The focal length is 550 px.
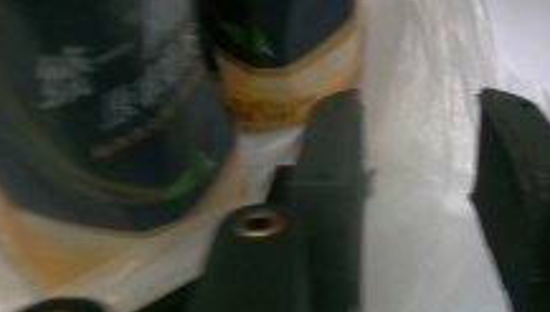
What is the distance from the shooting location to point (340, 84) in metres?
0.17

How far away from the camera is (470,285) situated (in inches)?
5.90

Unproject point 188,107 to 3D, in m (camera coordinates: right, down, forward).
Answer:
(-0.015, -0.009, 0.106)

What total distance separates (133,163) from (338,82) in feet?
0.26

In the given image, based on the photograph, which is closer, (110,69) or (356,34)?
(110,69)

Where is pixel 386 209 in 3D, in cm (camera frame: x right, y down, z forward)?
(3.3, 1.6, 16.1)

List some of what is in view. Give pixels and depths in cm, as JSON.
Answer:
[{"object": "bottles", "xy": [59, 52], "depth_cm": 7.9}]

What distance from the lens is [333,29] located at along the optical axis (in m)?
0.15

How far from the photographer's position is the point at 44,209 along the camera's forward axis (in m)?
0.10

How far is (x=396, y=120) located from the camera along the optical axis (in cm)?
17.7

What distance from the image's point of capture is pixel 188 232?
10.5cm

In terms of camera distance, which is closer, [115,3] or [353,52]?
[115,3]

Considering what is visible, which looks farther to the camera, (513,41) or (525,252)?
(513,41)

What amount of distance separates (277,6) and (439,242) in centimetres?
8.0

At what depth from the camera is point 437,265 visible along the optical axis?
15.3cm

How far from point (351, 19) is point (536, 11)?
98 millimetres

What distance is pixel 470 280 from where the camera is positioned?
5.92 inches
